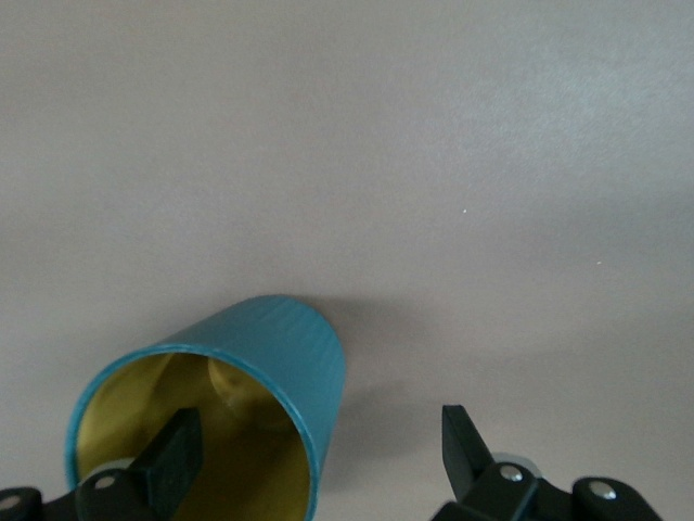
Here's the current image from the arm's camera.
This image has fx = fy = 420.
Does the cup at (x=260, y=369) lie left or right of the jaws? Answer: left
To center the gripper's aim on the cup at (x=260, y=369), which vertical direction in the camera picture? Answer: up
